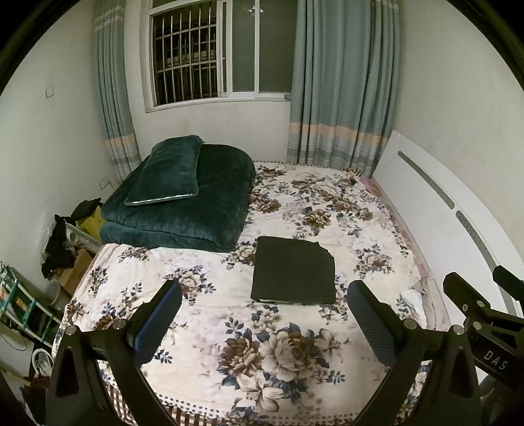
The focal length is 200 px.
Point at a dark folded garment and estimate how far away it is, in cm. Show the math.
Position in the image: (294, 270)
Opposite edges: (253, 268), (335, 276)
Size in pixels = sqrt((335 - 253)^2 + (276 - 268)^2) = 82 px
Physical size ≈ 31.6 cm
Distance from the camera = focal length * physical size / size in pixels = 200 * 31.6 / 82 = 77.1 cm
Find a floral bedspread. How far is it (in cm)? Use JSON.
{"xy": [295, 354], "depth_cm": 56.5}
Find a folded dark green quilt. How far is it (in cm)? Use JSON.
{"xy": [210, 210], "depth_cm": 89.8}
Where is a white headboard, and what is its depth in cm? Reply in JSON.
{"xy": [436, 210], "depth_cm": 85.8}
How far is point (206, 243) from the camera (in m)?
0.884
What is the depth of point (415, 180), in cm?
106.2
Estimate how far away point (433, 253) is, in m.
0.825
